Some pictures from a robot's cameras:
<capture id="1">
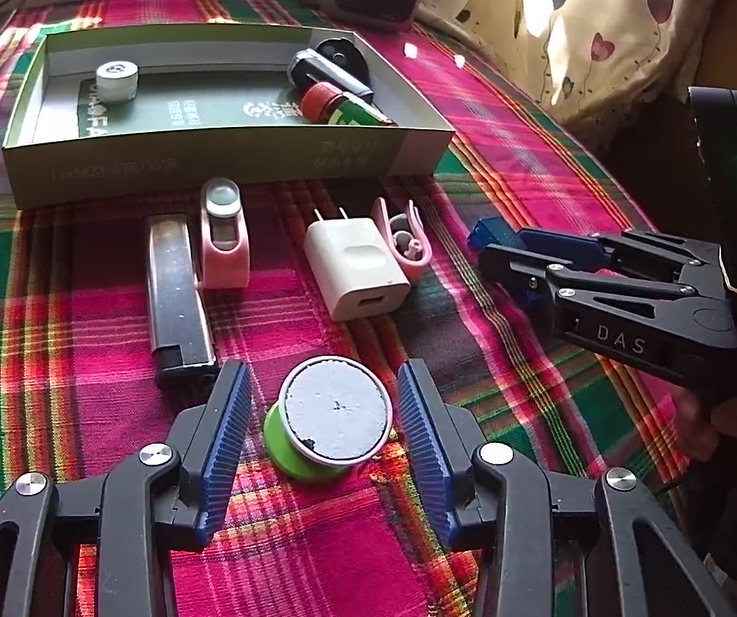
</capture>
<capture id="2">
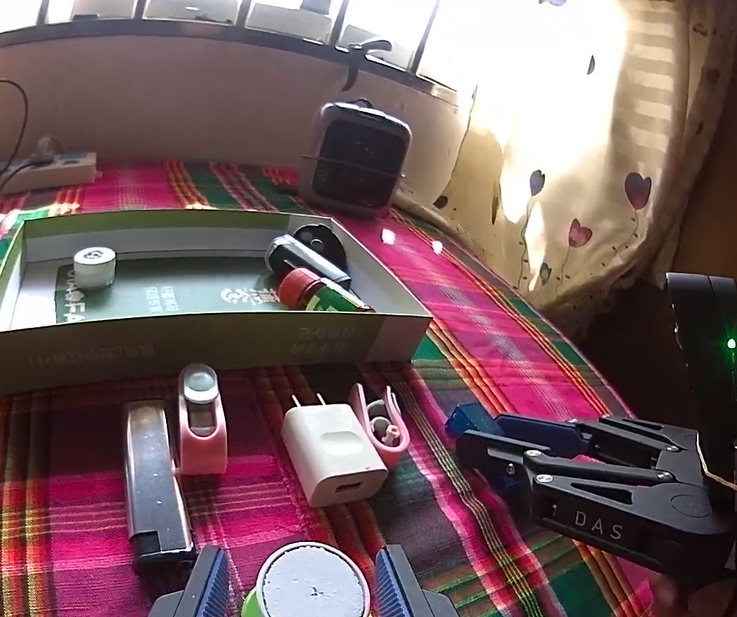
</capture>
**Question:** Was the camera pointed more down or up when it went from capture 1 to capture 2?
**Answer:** up

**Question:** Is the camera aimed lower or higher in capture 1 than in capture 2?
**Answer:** lower

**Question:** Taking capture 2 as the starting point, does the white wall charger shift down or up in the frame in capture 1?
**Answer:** up

